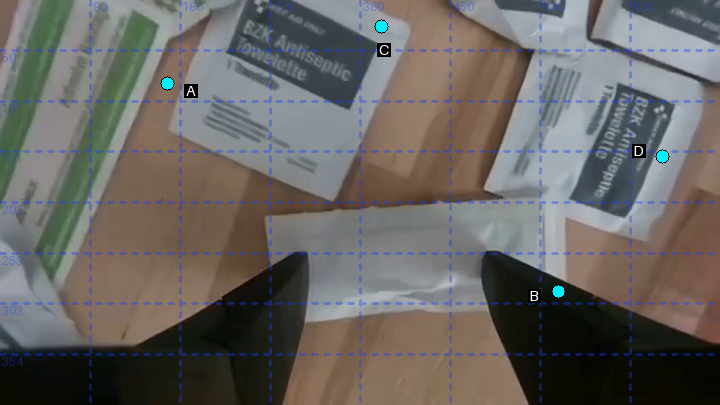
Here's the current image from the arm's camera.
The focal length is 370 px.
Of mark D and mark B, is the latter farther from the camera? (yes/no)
No
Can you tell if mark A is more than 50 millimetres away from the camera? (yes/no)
Yes
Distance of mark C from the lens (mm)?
The camera is 103 millimetres from mark C.
